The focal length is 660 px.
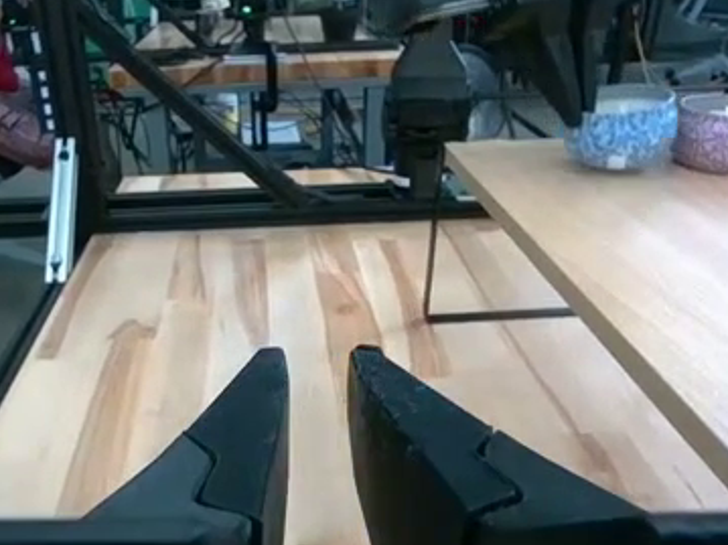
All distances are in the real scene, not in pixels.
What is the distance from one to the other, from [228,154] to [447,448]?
630 mm

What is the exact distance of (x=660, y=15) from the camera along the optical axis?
4.828 meters

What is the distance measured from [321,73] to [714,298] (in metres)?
1.474

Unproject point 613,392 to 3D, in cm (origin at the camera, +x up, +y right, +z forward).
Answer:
(-8.0, 16.5, 47.2)

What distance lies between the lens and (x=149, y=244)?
0.660 meters

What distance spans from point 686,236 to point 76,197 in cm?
54.6

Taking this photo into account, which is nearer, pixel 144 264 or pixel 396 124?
pixel 144 264

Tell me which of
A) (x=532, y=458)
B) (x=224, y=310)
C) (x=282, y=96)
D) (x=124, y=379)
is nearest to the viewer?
(x=532, y=458)

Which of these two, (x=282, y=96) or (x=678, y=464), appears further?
(x=282, y=96)

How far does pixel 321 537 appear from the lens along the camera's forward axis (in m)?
0.346

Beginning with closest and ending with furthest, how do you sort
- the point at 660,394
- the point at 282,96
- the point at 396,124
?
the point at 660,394 < the point at 396,124 < the point at 282,96

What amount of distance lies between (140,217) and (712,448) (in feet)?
1.950

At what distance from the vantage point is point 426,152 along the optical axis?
0.707 metres

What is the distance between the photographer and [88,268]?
1.998ft

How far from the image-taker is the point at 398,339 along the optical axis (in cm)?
52.1

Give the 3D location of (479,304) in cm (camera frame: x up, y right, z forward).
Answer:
(-2.7, 9.4, 57.1)

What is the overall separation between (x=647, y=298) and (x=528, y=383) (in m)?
0.205

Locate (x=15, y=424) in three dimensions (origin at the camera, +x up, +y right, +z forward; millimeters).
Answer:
(-100, -228, 406)

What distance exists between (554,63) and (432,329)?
22.0 centimetres

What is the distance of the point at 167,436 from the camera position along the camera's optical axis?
406 mm

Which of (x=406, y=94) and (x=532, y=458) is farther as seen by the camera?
(x=406, y=94)

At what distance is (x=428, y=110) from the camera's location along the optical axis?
66.9 centimetres

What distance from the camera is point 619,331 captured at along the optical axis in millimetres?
260
